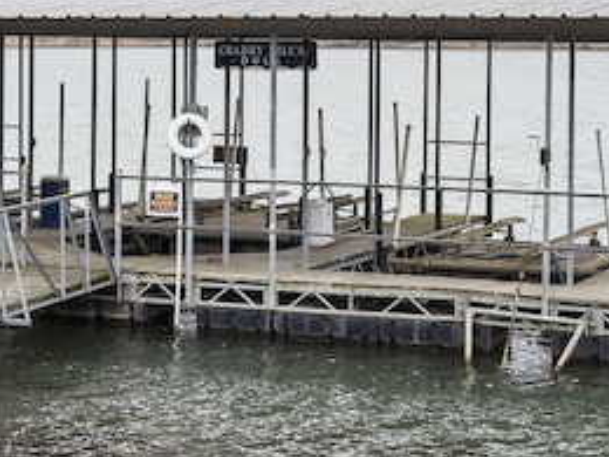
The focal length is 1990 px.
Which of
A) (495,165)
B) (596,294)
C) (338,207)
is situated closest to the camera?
(596,294)

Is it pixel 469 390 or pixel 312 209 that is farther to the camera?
pixel 312 209

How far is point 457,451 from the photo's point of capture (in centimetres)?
1515

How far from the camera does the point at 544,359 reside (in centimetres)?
1893

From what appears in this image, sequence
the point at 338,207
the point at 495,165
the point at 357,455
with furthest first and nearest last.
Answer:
the point at 495,165 > the point at 338,207 > the point at 357,455

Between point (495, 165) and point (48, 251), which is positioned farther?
point (495, 165)

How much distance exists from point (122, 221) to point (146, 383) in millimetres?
3725

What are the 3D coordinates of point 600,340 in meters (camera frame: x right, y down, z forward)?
(2.72, 1.04, 18.55)

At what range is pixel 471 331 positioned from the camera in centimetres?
1880

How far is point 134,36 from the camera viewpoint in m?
22.2

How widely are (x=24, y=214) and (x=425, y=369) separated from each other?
14.8 ft

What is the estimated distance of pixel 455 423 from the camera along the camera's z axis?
16.2 metres

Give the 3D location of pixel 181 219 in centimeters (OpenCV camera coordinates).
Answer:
(-125, -10, 2034)

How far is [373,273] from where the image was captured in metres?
21.0

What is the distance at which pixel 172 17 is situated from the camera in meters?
19.3

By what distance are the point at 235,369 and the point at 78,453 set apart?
3.81m

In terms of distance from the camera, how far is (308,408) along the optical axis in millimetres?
16663

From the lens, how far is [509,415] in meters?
16.5

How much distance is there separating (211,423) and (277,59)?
5.48 m

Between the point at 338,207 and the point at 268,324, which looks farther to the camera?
the point at 338,207

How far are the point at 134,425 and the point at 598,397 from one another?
13.6 ft

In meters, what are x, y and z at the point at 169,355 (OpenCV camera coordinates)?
(-1.29, 1.21, 19.03)

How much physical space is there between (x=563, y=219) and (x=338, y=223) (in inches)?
442
